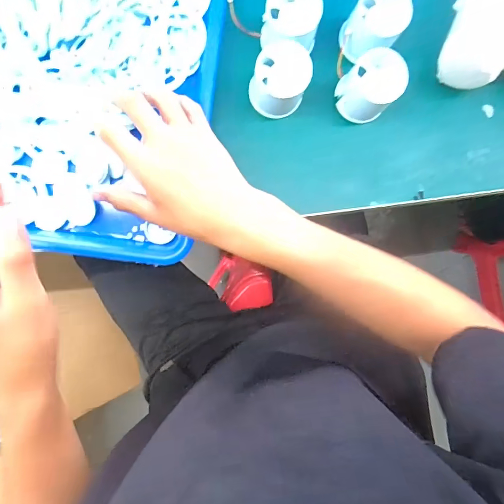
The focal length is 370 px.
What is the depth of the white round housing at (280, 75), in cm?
35.7
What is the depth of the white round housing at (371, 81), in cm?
36.2
